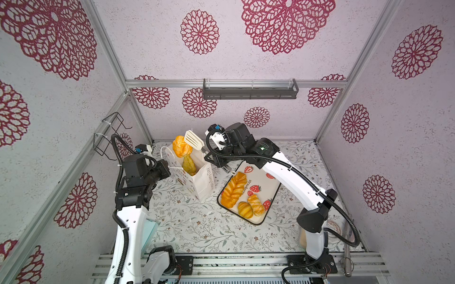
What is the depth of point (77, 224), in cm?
66.8
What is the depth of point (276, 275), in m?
0.76
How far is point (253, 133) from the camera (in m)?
1.26
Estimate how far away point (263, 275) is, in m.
0.74
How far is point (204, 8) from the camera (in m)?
0.71
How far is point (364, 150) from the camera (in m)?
0.88
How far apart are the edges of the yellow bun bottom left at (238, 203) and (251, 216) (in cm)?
8.9
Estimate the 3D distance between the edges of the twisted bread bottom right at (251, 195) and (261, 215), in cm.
11.1
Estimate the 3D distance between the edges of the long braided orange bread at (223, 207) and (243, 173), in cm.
22.6
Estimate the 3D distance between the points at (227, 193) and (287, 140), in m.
0.61
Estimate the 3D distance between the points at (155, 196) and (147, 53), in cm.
72.4
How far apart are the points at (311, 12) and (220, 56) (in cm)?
42.0
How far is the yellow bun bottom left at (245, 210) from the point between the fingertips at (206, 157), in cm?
35.5
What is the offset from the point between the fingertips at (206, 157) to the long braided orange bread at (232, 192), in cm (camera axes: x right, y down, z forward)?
11.2, 19.1, 24.7
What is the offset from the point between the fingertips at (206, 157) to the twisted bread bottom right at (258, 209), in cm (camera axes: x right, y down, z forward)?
23.9, 26.0, 17.5
